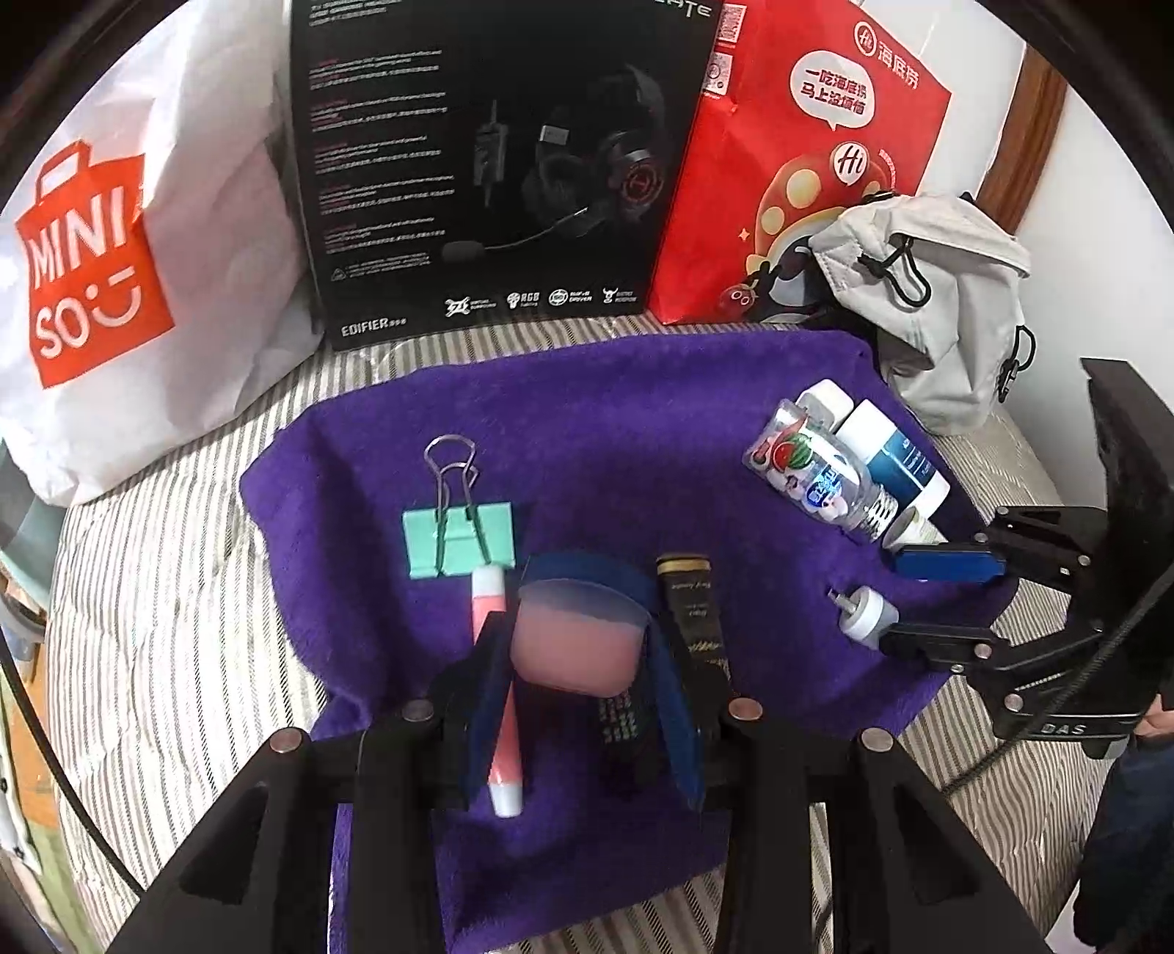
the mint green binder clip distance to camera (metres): 0.163
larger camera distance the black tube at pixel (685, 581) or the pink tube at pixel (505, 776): black tube
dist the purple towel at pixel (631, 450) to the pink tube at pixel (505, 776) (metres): 0.154
